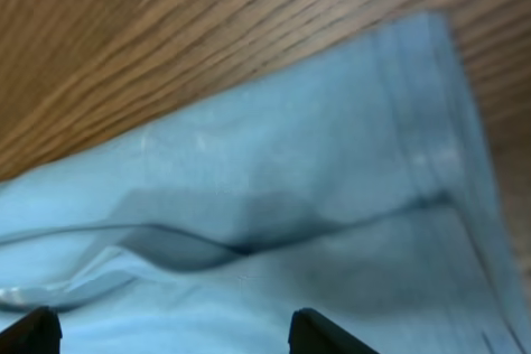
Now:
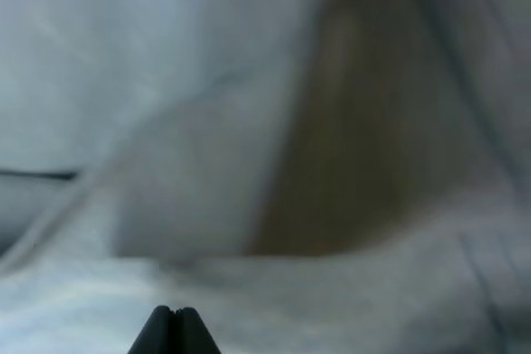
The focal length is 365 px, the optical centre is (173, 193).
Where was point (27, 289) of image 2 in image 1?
[175, 301]
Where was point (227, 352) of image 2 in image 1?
out of view
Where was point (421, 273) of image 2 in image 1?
out of view
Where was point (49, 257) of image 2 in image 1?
[199, 286]
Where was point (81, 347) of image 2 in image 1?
[193, 348]
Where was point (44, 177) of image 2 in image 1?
[215, 244]
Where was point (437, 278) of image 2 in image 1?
out of view
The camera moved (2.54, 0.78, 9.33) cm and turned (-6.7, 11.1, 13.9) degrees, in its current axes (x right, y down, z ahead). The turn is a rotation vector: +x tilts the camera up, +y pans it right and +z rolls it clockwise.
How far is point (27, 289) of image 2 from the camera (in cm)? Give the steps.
Same point in image 1: (175, 301)
Lens distortion: small
Without the rotation = (175, 301) rotated by (6.7, -11.1, -13.9) degrees = (126, 262)
Shift in x = 126 - 27 = 99 px
Pixels from centre = 126 - 173 = -47 px
Depth = (focal length × move right - pixels from centre × move ahead) / shift = (365 × 2.54 - (-47) × 9.33) / 99 = (927.1 - (-438.51)) / 99 = 1365.61 / 99 = 13.8 cm
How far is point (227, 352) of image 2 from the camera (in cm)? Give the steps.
Same point in image 1: out of view, so can't triangulate
Estimated depth ≈ 12.8 cm
